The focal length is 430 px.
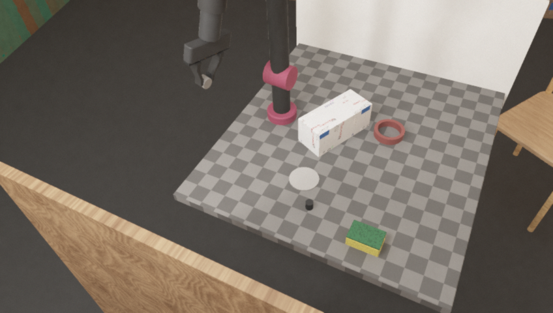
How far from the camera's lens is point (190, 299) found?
70.9cm

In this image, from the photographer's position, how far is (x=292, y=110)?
1470 mm

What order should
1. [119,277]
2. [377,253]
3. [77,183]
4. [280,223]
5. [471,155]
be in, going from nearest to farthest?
[119,277], [377,253], [280,223], [471,155], [77,183]

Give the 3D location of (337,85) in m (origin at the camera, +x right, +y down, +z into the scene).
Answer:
(0.227, -0.266, 1.609)

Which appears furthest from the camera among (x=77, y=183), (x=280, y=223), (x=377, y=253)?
(x=77, y=183)

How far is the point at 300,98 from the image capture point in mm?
1564

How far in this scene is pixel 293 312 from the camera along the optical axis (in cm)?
54.7

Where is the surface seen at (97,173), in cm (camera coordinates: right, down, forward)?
(-107.5, 10.4, 259.2)

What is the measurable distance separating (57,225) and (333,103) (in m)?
0.892

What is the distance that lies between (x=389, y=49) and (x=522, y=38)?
43.9 cm

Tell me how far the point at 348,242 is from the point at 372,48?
2.799 ft

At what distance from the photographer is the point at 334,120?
1337mm

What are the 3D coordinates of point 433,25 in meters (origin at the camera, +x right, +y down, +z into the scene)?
(0.542, -0.452, 1.492)

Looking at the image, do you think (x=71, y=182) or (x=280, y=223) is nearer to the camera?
(x=280, y=223)

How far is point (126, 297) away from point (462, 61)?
4.325ft

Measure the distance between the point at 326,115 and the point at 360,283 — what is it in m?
1.035

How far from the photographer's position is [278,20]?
3.948 ft

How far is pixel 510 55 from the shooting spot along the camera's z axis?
4.718ft

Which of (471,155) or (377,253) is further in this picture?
(471,155)

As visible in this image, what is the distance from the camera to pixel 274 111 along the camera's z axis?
146.5 cm

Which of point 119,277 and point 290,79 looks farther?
point 290,79

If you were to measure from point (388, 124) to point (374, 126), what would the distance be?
2.28 inches

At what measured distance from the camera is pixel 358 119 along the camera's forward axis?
1.384 metres
